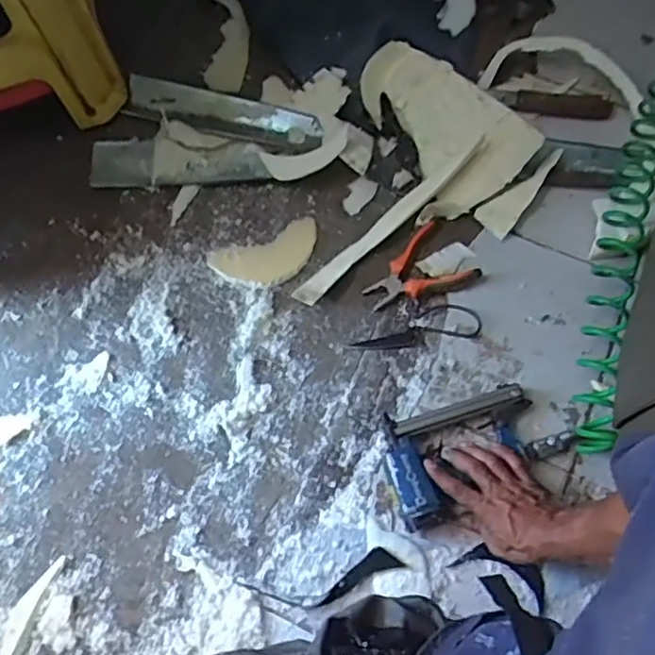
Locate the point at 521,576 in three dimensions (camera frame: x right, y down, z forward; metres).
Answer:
(0.227, 0.291, 0.760)

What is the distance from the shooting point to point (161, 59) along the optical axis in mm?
1066

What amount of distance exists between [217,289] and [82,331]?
7.45 inches

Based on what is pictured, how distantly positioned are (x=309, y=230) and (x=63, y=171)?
36.9cm

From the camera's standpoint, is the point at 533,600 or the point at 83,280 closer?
the point at 533,600

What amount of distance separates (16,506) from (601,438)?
71.8 centimetres

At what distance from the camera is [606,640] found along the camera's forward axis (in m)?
0.30

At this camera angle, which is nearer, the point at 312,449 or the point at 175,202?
the point at 312,449

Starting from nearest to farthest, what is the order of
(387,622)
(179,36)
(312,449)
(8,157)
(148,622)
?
(387,622), (148,622), (312,449), (8,157), (179,36)

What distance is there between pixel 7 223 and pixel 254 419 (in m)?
0.46

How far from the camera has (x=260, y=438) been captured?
2.733 ft

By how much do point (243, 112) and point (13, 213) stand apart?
363 millimetres

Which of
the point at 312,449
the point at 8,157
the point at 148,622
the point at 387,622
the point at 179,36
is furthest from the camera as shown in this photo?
the point at 179,36

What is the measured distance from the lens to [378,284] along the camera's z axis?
0.91m

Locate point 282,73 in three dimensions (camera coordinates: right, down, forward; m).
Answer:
(-0.071, -0.402, 1.025)

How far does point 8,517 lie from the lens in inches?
30.73

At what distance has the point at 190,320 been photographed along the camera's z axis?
2.915 ft

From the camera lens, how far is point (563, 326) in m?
0.90

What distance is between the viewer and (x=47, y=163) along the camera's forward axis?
93.8 centimetres

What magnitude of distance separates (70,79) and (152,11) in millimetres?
256

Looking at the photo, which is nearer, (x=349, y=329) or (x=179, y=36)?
(x=349, y=329)

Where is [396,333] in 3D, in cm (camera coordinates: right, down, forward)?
(9.6, 0.8, 89.4)

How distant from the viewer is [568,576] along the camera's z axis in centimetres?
76.2
